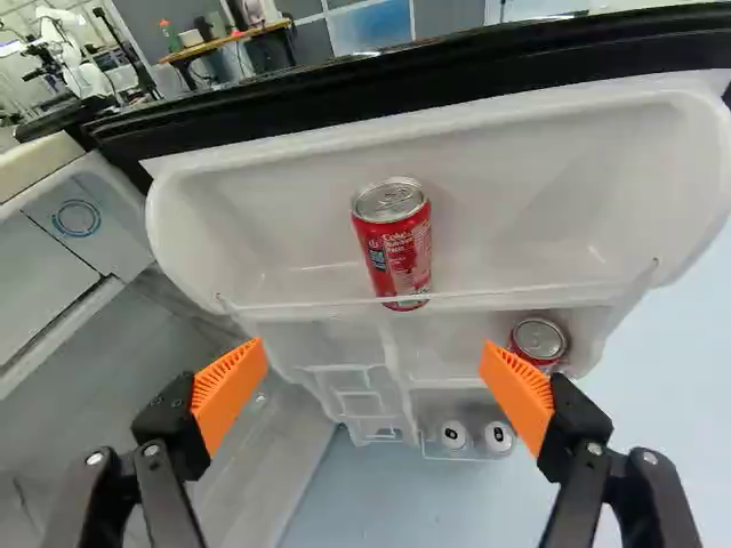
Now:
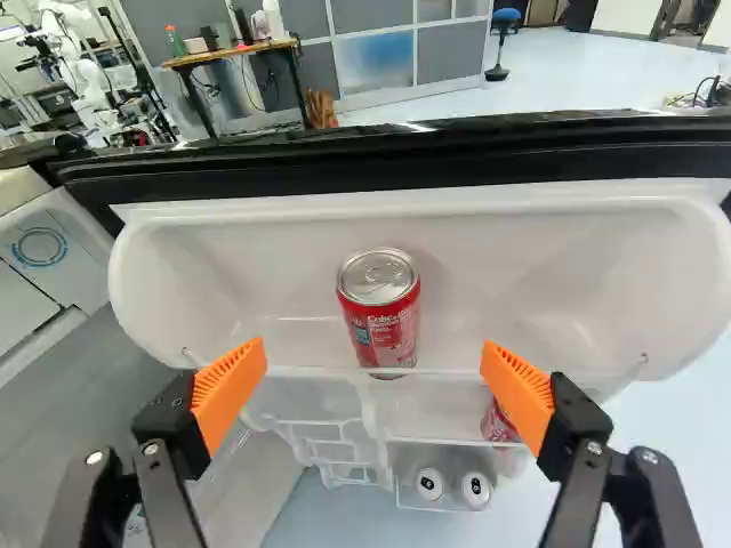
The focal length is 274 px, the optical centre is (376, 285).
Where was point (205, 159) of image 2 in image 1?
[219, 102]
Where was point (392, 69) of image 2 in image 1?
[389, 36]
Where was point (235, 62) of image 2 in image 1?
[231, 50]
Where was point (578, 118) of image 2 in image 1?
[572, 16]
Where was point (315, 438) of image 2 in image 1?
[343, 390]
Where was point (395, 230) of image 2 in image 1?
[404, 158]
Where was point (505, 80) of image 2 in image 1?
hidden
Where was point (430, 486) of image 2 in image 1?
[453, 436]
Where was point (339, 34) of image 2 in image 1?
[333, 9]
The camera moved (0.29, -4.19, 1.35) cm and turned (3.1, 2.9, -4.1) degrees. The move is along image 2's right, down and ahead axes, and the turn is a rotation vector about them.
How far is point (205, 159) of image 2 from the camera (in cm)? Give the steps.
In image 1: (219, 102)
Lens distortion: small
Without the rotation = (219, 102) rotated by (-3.1, -2.9, 4.1) degrees = (219, 107)
Disparity in y = 107 − 159 = -52 px
Pixels from centre = 107 − 285 = -178 px
Depth = (focal length × move down − pixels from centre × move ahead) ÷ disparity = (274 × (-4.19) − (-178) × 1.35) ÷ (-52) = (-1148.06 − (-240.3)) ÷ (-52) = -907.76 ÷ (-52) = 17.5 cm
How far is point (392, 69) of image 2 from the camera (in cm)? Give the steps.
In image 1: (389, 36)
Lens distortion: small
Without the rotation = (389, 36) rotated by (-3.1, -2.9, 4.1) degrees = (391, 63)
Disparity in y = 63 − 69 = -6 px, too small to triangulate
Depth by eye ≈ 280.3 cm
